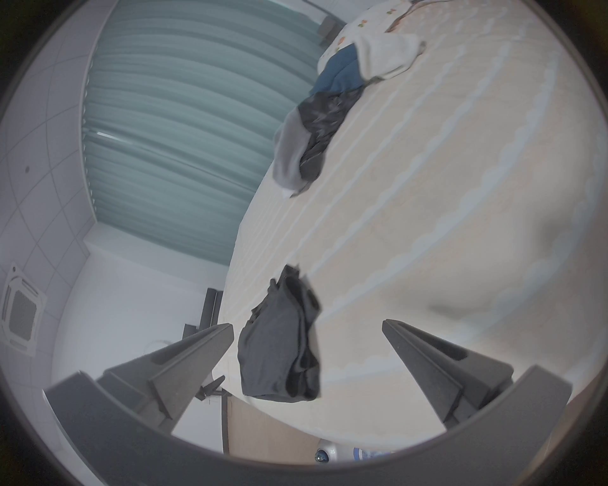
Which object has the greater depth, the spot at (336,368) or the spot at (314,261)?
the spot at (314,261)
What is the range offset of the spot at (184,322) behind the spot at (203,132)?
33.1 in
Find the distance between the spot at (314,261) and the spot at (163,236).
110.6 in
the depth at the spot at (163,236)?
80.6 in
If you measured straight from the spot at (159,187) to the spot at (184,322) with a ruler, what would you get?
77.2 in
